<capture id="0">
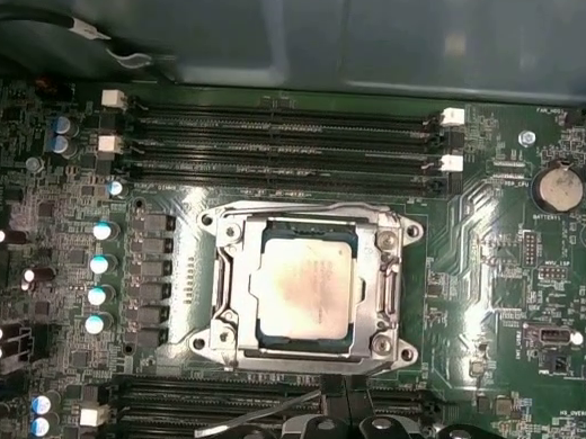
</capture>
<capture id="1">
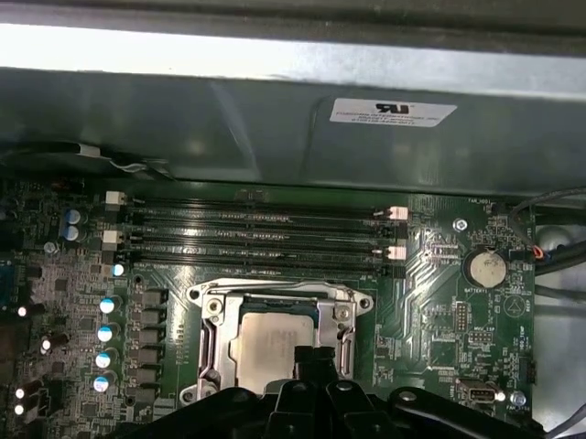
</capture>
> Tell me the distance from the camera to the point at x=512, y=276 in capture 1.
20.3 centimeters.
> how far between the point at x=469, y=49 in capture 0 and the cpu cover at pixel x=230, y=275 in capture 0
13.3 centimeters.
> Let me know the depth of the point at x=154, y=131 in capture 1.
13.0 centimeters.
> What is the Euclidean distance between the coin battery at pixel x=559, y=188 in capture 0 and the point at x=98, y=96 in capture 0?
21.6 centimeters.
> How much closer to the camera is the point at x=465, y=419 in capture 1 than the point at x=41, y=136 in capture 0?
11.7 centimeters.
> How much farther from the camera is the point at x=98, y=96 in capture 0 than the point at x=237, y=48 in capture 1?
15.8 centimeters.
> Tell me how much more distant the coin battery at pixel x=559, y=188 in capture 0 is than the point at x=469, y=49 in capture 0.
3.3 centimeters.
